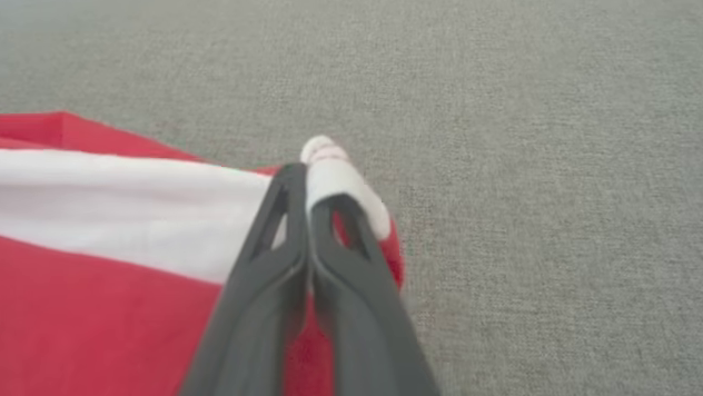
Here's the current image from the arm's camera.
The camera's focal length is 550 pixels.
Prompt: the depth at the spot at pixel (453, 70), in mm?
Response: Measured from the camera, the spot at pixel (453, 70) is 288 mm away.

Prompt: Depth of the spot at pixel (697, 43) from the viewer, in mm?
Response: The spot at pixel (697, 43) lies at roughly 299 mm from the camera.

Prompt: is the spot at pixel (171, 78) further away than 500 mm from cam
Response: no

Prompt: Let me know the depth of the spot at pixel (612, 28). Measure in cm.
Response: The spot at pixel (612, 28) has a depth from the camera of 31.6 cm.

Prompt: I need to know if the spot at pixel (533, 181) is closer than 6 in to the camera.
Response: no

